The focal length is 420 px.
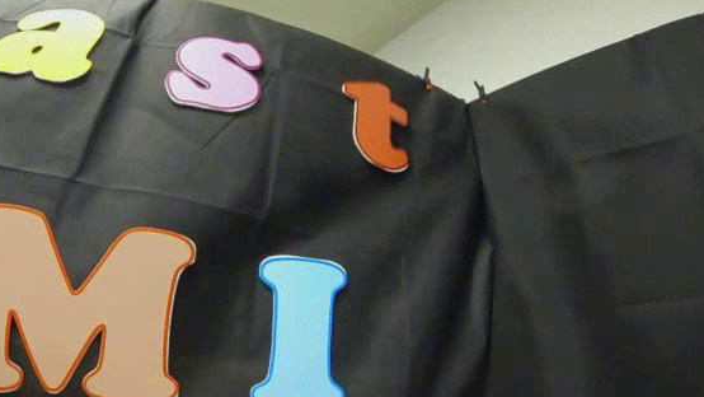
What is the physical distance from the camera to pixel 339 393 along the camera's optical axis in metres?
0.60

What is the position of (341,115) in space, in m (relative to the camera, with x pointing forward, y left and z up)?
(0.859, 0.016, 0.203)

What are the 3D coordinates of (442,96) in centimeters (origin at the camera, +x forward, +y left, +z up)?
(115.7, -27.9, 34.7)

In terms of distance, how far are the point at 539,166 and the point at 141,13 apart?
1016mm

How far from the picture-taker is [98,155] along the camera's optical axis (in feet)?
1.75

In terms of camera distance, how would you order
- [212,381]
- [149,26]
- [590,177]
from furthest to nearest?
[590,177]
[149,26]
[212,381]

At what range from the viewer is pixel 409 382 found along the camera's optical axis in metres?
0.69

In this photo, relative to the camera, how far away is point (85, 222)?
1.577 feet

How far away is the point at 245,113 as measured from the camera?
71.5cm

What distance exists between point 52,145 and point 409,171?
72.4 cm

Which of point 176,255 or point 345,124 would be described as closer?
point 176,255

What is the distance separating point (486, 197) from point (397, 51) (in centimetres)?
121.7

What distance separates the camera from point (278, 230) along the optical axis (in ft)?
2.16

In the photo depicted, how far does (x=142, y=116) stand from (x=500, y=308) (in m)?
0.91

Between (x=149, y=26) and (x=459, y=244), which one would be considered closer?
(x=149, y=26)

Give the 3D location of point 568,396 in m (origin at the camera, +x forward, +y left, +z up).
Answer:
(0.713, -0.519, -0.444)

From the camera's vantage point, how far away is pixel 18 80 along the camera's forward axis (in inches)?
19.57

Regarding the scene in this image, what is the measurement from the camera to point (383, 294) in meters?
0.74

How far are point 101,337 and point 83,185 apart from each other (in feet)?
0.84

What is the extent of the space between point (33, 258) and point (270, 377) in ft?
1.33

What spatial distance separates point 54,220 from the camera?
17.96 inches

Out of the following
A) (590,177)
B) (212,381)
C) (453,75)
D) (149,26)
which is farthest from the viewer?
(453,75)

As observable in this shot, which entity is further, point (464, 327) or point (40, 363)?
point (464, 327)
